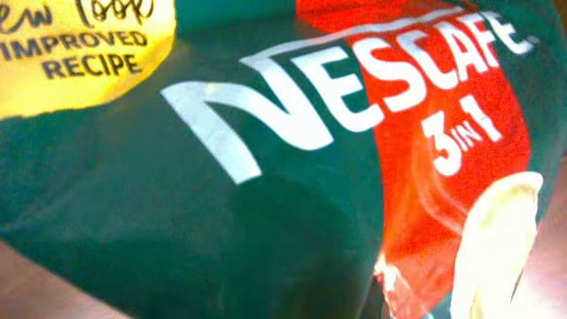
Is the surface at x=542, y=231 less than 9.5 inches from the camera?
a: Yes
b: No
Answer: b
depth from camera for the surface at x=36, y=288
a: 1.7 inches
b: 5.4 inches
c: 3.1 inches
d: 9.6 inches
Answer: d
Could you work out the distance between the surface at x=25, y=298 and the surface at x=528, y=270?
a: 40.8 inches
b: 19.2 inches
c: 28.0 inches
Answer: b
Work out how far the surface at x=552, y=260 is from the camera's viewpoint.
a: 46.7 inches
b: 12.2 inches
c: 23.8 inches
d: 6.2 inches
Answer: b
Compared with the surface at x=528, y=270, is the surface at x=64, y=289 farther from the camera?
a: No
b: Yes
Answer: a
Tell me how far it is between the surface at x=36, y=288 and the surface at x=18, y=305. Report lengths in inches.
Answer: 0.8 inches
